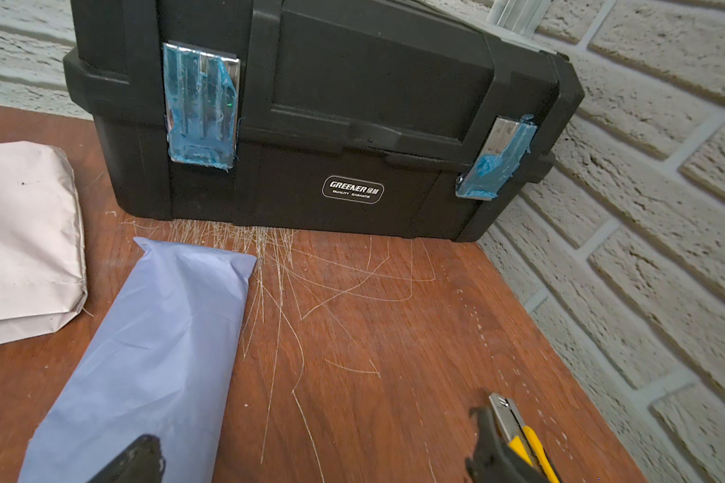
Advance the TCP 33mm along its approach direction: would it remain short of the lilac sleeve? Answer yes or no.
yes
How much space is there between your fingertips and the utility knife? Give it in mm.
The utility knife is located 209mm from the end effector's fingertips.
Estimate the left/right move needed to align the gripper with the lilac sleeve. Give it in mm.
To be in line with the lilac sleeve, the fingertips should slide 93mm to the left.
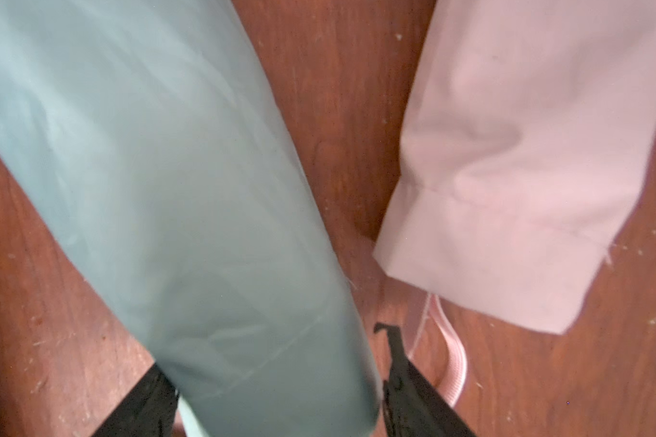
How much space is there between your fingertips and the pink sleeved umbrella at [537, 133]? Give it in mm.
The pink sleeved umbrella at [537, 133] is located 91mm from the end effector's fingertips.
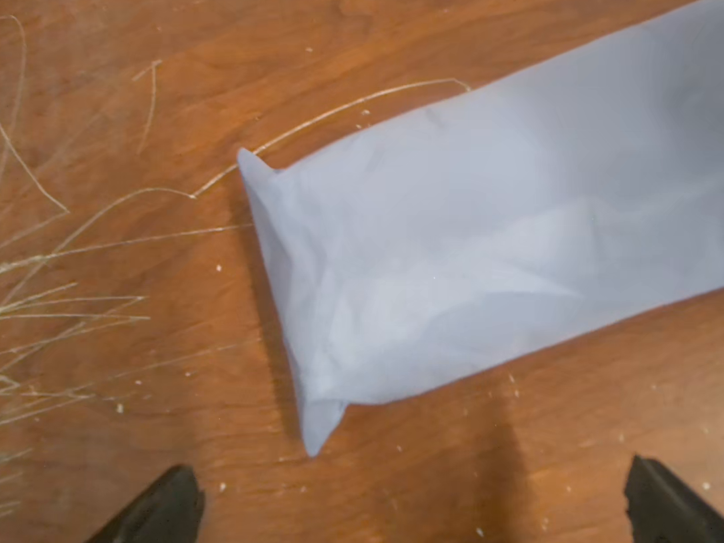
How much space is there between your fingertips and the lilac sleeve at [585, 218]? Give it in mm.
The lilac sleeve at [585, 218] is located 76mm from the end effector's fingertips.
